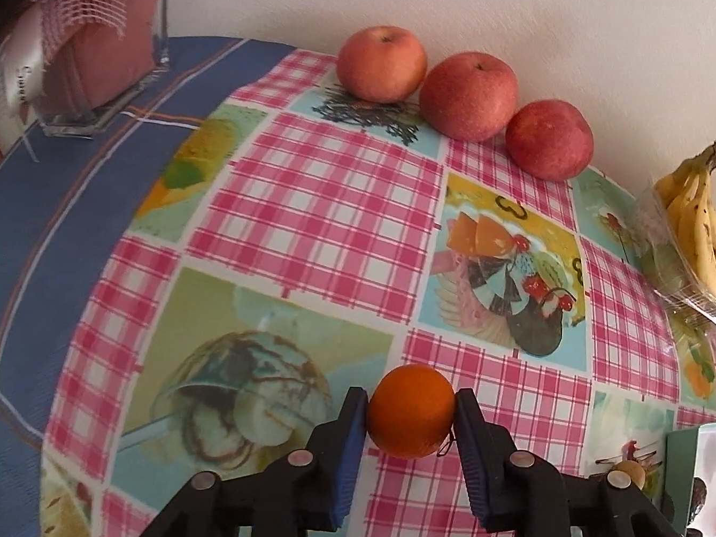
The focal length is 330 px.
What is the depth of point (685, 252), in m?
0.196
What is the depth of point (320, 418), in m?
0.132
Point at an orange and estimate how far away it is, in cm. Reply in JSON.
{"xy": [411, 407], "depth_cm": 10.8}
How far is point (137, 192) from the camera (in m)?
0.139
